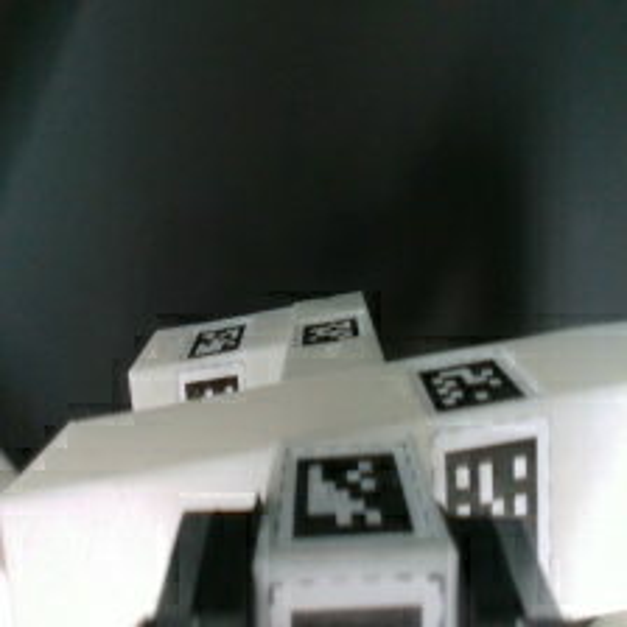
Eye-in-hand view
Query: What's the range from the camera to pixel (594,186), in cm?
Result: Roughly 19.4 centimeters from the viewpoint.
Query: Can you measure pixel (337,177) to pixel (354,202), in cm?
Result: The distance is about 1.0 centimeters.
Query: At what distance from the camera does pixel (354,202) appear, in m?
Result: About 0.195 meters from the camera.
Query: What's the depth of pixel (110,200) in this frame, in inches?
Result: Depth: 7.6 inches.
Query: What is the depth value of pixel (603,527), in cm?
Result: 10.0 centimeters.
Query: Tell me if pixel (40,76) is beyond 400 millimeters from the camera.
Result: no
